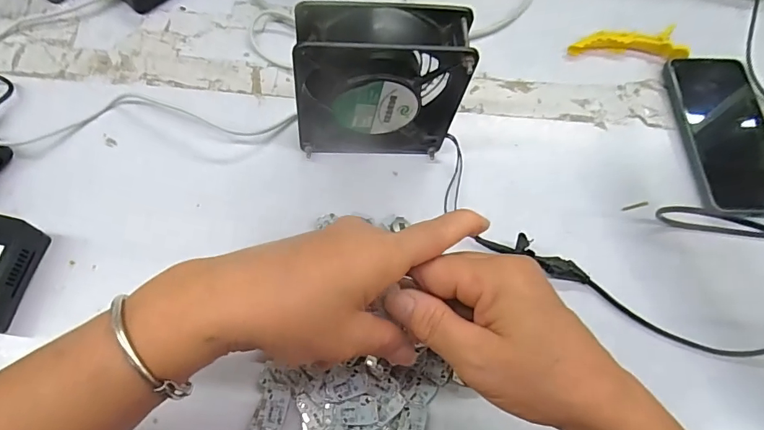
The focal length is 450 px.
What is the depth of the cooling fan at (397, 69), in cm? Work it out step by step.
Edges: (291, 57), (479, 57)
True size: about 14.3 cm
Apparent size = 479 - 291 = 188 px
Distance from the camera = focal length * true size / apparent size = 450 * 14.3 / 188 = 34.2 cm
